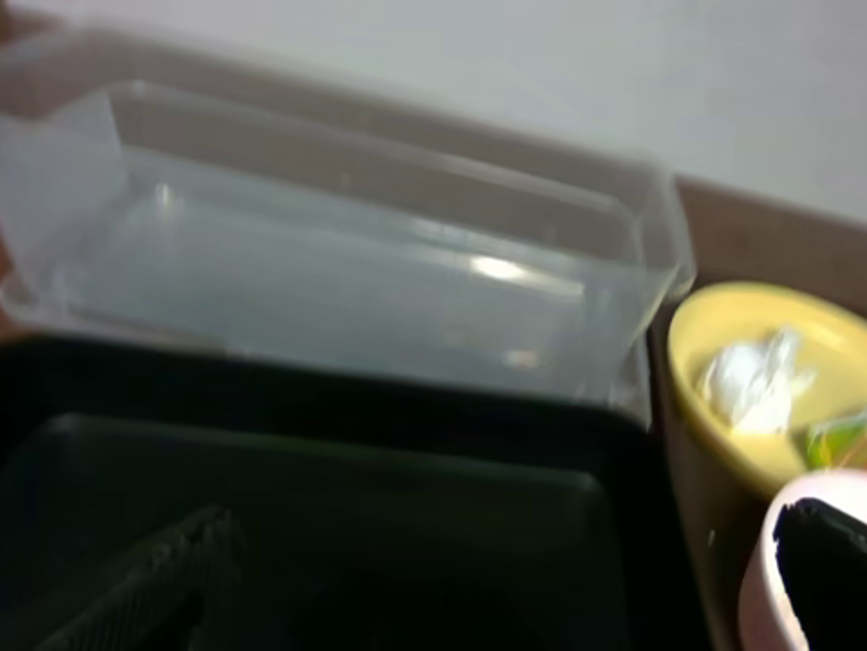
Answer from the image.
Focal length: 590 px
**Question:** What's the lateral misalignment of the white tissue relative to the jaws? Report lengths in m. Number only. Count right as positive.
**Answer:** 0.134

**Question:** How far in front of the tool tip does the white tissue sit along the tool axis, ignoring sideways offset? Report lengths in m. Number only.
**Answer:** 0.198

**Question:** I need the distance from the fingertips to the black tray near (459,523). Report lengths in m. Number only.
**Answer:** 0.157

